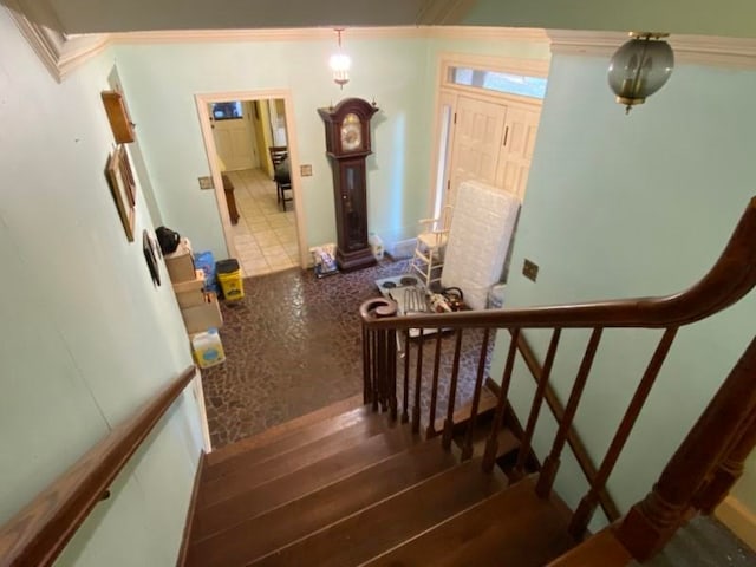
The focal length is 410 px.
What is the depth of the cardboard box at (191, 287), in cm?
357.2
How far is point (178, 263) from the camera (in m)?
3.443
